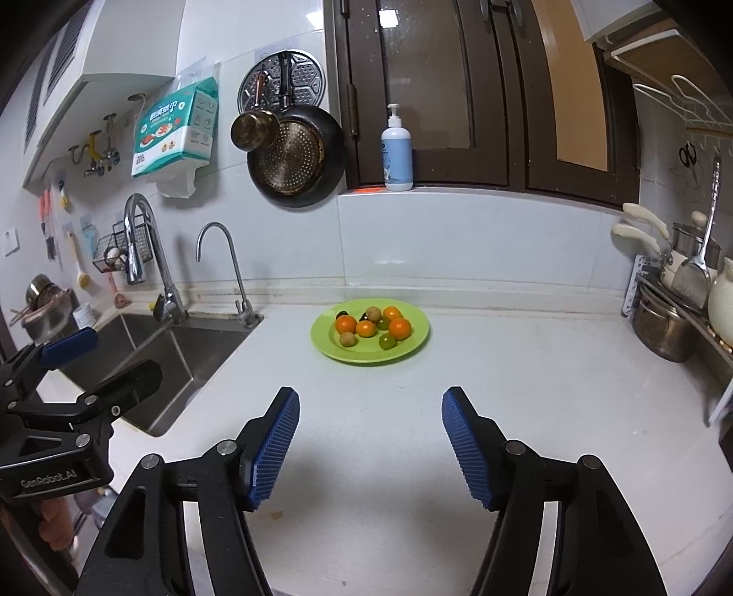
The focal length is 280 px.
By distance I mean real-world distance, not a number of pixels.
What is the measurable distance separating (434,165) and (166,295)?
0.76 meters

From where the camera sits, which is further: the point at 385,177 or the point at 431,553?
the point at 385,177

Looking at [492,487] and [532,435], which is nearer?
[492,487]

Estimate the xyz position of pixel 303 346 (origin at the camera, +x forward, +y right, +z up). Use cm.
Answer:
(51.2, -12.4, -5.6)

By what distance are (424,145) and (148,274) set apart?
3.138 feet

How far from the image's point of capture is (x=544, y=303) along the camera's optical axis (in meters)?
0.55

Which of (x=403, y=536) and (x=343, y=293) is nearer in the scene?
(x=403, y=536)

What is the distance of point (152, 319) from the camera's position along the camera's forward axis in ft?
2.31

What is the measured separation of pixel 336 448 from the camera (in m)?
0.31

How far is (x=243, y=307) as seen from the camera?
0.60 metres

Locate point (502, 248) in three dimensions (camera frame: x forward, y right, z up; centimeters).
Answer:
(52.8, 27.4, 14.0)

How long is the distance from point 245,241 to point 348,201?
281 mm

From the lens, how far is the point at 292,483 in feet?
0.88

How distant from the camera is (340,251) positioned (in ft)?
1.98

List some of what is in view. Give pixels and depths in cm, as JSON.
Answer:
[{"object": "lime-green plate", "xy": [367, 355], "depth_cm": 44.9}, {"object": "steel double sink", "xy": [180, 357], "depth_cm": 57.9}]

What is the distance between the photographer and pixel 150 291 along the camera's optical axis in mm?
793

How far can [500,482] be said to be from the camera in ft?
0.21

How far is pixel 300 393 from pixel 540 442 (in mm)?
342
